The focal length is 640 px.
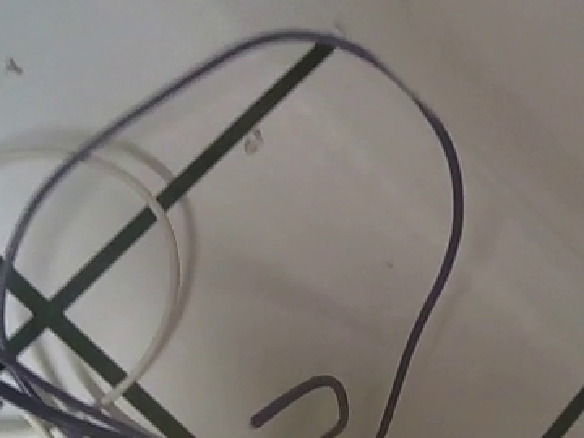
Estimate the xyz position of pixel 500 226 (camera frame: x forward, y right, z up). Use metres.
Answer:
(0.146, 0.048, -0.002)

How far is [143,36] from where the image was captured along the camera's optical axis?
0.145 metres

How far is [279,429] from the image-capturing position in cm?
13.4

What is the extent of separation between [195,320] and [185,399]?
1.7cm

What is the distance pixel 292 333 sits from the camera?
0.452ft

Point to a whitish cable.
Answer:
(172,231)

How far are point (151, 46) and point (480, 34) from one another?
0.074m

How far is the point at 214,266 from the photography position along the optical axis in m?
0.138

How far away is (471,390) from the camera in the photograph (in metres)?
0.139

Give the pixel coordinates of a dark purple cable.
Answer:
(458,205)

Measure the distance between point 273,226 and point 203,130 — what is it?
0.026m

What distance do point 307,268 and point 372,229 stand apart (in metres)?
0.017

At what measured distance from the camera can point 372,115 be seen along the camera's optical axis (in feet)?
0.483

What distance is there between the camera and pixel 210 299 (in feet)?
0.450

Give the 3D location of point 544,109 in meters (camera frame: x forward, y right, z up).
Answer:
(0.147, 0.059, 0.025)

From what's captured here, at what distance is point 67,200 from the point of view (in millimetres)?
138
